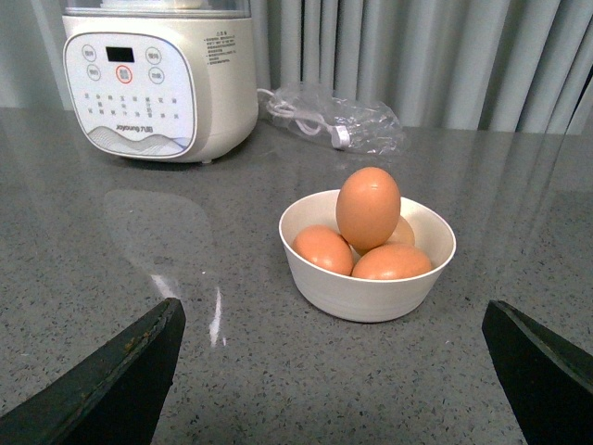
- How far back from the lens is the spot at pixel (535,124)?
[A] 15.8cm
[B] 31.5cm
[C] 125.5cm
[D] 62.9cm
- D
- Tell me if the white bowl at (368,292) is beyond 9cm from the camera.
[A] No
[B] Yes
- B
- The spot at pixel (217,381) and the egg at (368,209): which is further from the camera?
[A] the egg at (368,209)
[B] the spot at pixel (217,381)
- A
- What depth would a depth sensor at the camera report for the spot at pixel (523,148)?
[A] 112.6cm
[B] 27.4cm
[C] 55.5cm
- C
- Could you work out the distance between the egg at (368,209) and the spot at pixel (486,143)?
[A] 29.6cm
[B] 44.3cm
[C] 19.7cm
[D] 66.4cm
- B
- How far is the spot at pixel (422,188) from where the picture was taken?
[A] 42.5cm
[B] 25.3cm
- A
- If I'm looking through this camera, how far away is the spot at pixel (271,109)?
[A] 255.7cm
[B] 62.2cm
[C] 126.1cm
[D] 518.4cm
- B
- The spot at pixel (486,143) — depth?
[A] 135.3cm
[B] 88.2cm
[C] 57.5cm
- C
